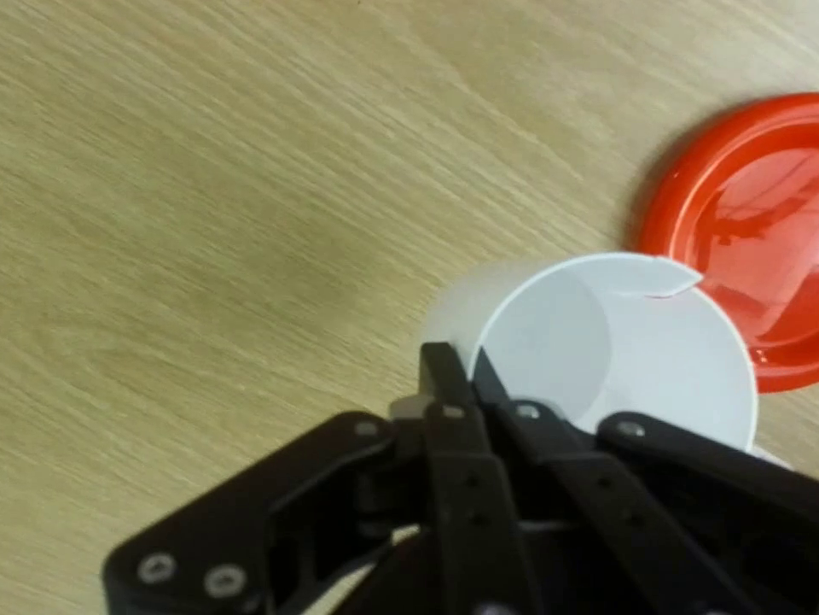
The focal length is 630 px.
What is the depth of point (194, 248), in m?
0.276
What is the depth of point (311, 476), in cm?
10.5
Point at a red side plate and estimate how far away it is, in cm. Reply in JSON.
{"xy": [767, 212], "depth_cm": 28.0}
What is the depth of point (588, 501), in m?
0.093
